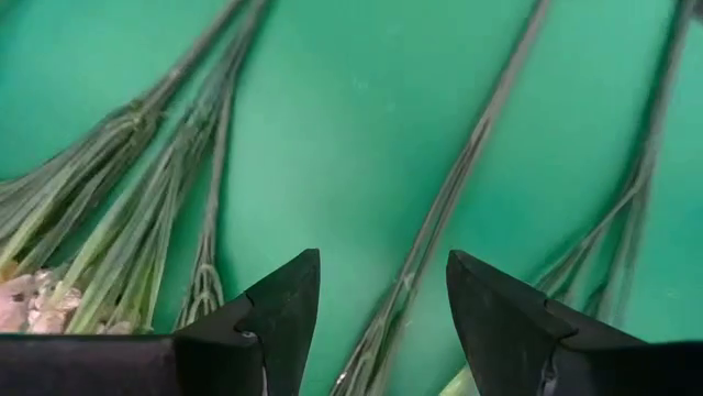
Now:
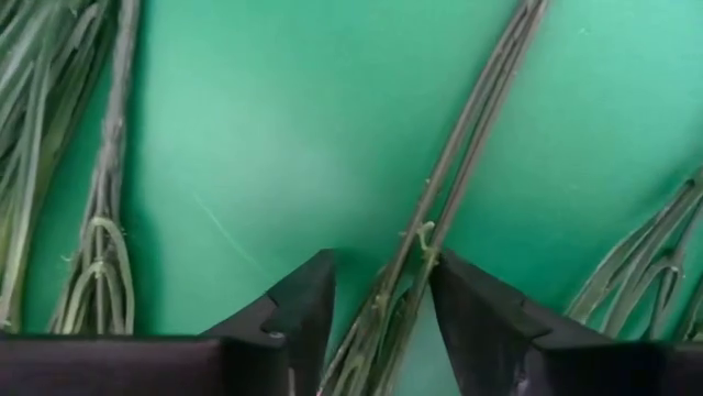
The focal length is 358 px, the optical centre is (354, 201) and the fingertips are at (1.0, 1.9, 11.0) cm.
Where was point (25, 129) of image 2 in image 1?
[164, 207]
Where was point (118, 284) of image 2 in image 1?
[216, 308]
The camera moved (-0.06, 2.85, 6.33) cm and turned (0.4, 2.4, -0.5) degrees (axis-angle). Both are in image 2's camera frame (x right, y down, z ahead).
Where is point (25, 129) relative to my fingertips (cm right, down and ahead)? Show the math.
Match in image 1: (164, 207)
Lens distortion: small
With the camera's turn undone = (164, 207) rotated by (-0.4, -2.4, 0.5) degrees = (144, 208)
Shift in x = 144 − 25 = 119 px
Pixels from centre = 144 − 354 = -210 px
Depth = (focal length × move right − pixels from centre × move ahead) ÷ shift = (358 × (-0.06) − (-210) × 6.33) ÷ 119 = (-21.48 − (-1329.3)) ÷ 119 = 1307.82 ÷ 119 = 11.0 cm
Right of the camera = (x − centre x) × depth ÷ focal length = (25 − 354) × 11.0 ÷ 358 = -10.1 cm
Down from the camera = (y − centre y) × depth ÷ focal length = (129 − 201) × 11.0 ÷ 358 = -2.2 cm
From the fingertips = (right, down, depth) − fingertips = (-10.1, -2.2, 11.0) − (1.0, 1.9, 11.0) = (-11.1, -4.1, 0.0) cm
Is that point where the fingertips would close? no
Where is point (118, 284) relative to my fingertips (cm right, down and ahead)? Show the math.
Match in image 1: (216, 308)
Lens distortion: small
With the camera's turn undone = (216, 308) rotated by (-0.4, -2.4, 0.5) degrees = (197, 311)
Shift in x = 197 − 118 = 79 px
Pixels from centre = 197 − 354 = -157 px
Depth = (focal length × move right − pixels from centre × move ahead) ÷ shift = (358 × (-0.06) − (-157) × 6.33) ÷ 79 = (-21.48 − (-993.81)) ÷ 79 = 972.33 ÷ 79 = 12.3 cm
Right of the camera = (x − centre x) × depth ÷ focal length = (118 − 354) × 12.3 ÷ 358 = -8.1 cm
Down from the camera = (y − centre y) × depth ÷ focal length = (284 − 201) × 12.3 ÷ 358 = 2.9 cm
From the fingertips = (right, down, depth) − fingertips = (-8.1, 2.9, 12.3) − (1.0, 1.9, 11.0) = (-9.1, 1.0, 1.3) cm
Is that point where the fingertips would close? no
